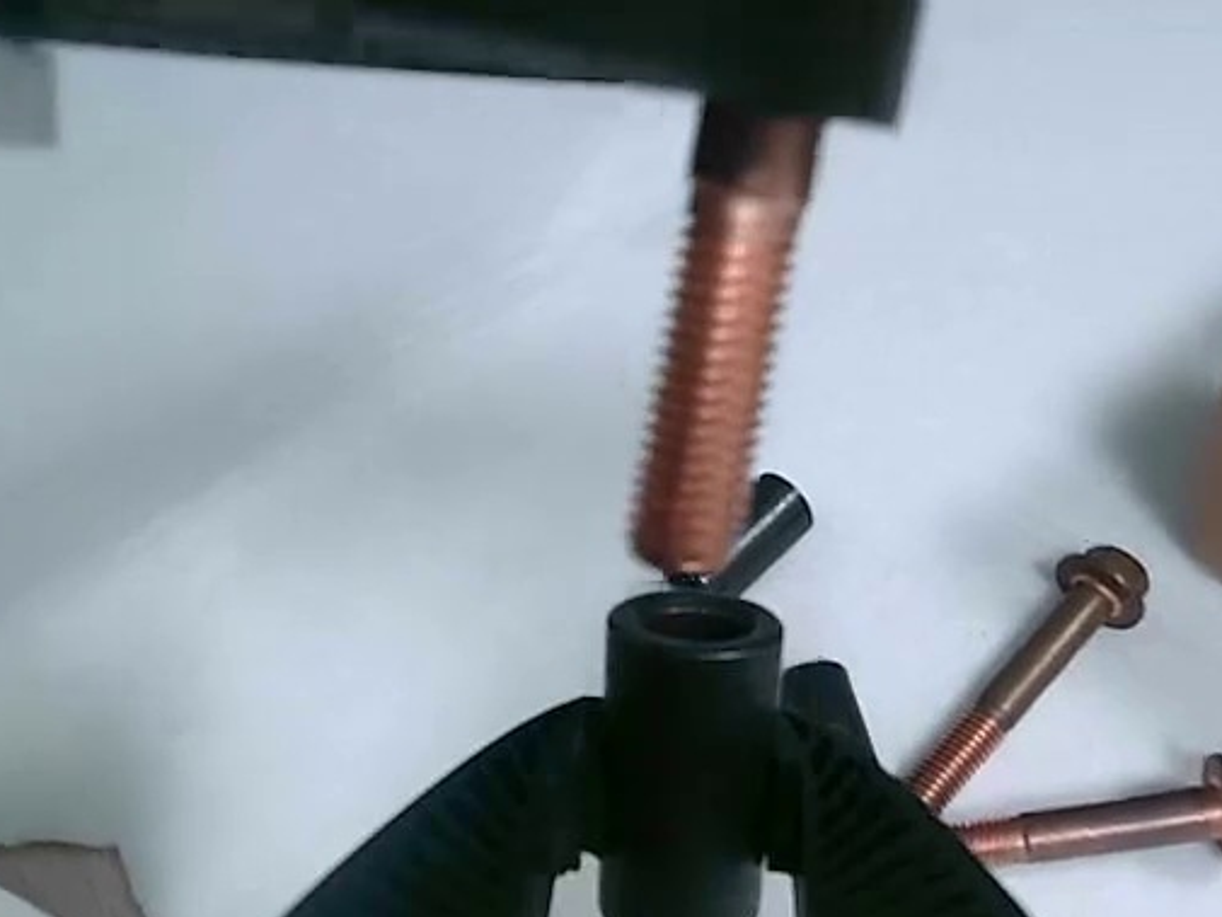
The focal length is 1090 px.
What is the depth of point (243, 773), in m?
0.239
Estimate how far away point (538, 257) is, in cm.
34.4
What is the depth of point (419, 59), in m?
0.082
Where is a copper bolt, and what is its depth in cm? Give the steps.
Pixel: (753, 168)
Opposite edges: (682, 572), (761, 117)
Span in pixels = √((761 − 682)² + (572 − 117)²) = 462 px
Actual span ≈ 3.6 cm
Depth = focal length × actual span ÷ span in pixels = 1090 × 3.6 ÷ 462 = 8.5 cm
